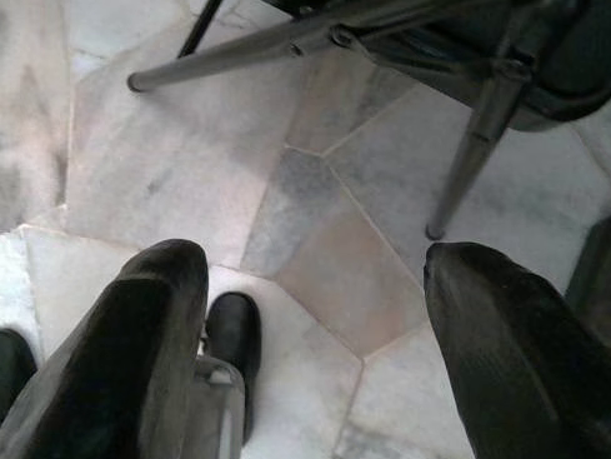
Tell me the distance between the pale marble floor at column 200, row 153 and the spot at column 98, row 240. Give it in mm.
175 millimeters
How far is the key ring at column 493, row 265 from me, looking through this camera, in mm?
The camera can't see the key ring from here.
